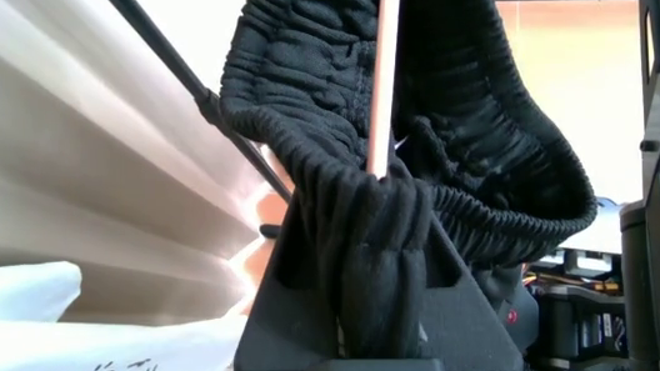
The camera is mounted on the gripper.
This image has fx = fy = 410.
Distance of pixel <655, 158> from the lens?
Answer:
14.2 in
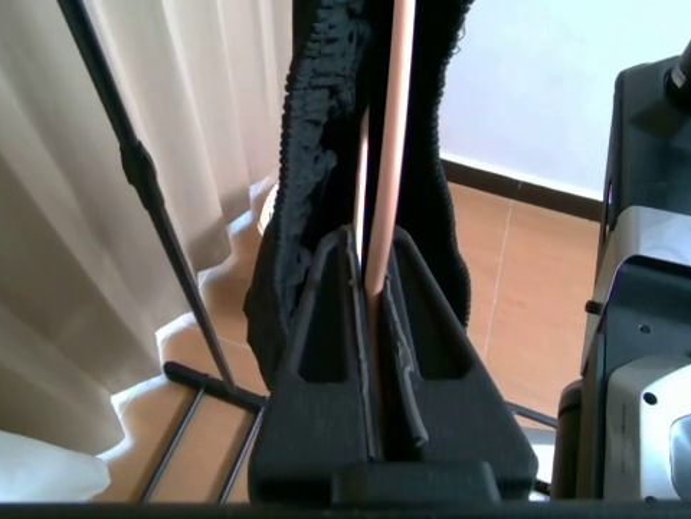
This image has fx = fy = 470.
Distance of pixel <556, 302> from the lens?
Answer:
58.6 in
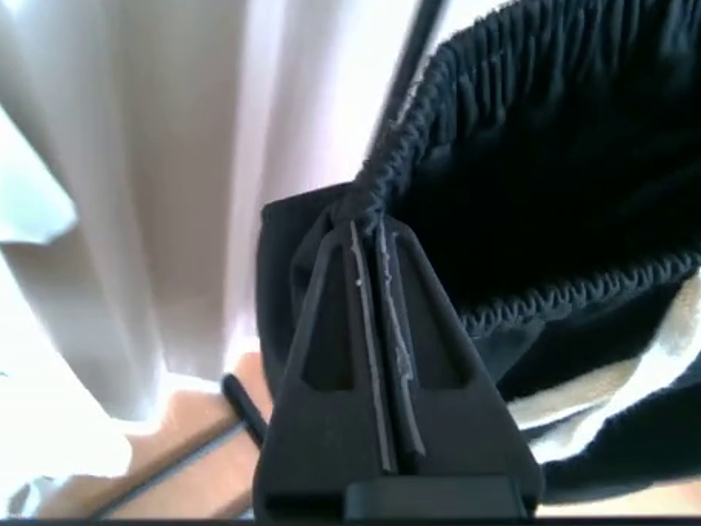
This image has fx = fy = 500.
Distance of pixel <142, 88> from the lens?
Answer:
19.5 in
